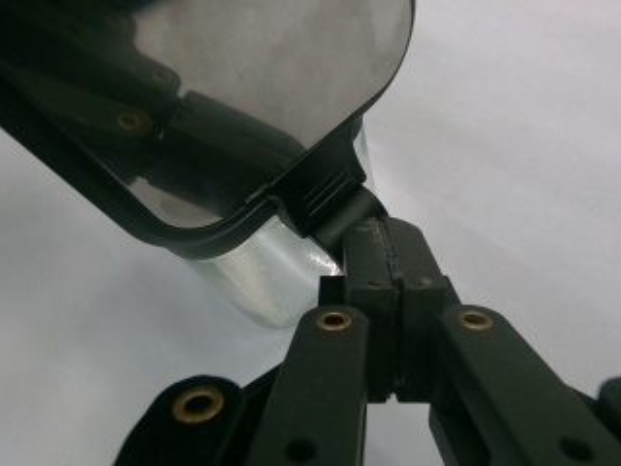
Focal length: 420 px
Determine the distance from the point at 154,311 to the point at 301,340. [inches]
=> About 5.7 in.
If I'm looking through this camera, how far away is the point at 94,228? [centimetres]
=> About 23.1 cm.
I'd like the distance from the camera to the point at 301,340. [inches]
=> About 2.6 in.
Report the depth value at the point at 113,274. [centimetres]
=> About 21.1 cm.
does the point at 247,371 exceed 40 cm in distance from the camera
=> No.
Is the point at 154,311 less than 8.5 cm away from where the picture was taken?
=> No.
